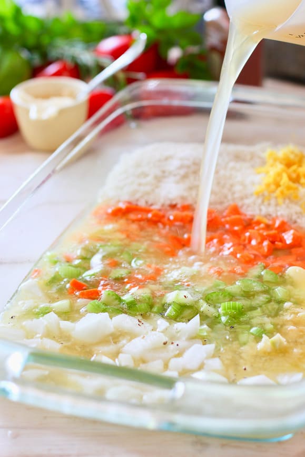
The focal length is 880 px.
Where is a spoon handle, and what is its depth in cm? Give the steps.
Position in the image: (119, 62)
Endpoints: (87, 90), (146, 38)
Apparent size = sqrt((146 - 87)**2 + (90 - 38)**2) = 79 px
Physical size ~ 6.4 cm
Distance = focal length * physical size / apparent size = 880 * 6.4 / 79 = 71.3 cm
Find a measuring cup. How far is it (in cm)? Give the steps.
Position in the image: (61, 102)
Endpoints: (20, 130), (146, 37)
Apparent size = sqrt((146 - 20)**2 + (130 - 37)**2) = 157 px
Physical size ~ 12.2 cm
Distance = focal length * physical size / apparent size = 880 * 12.2 / 157 = 68.4 cm
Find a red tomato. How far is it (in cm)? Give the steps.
Position in the image: (122, 47)
Endpoints: (99, 42), (156, 63)
Apparent size = sqrt((156 - 99)**2 + (63 - 42)**2) = 61 px
Physical size ~ 5.2 cm
Distance = focal length * physical size / apparent size = 880 * 5.2 / 61 = 75.0 cm
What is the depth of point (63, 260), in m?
0.55
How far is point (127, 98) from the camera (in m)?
0.68
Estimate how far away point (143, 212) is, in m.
0.60
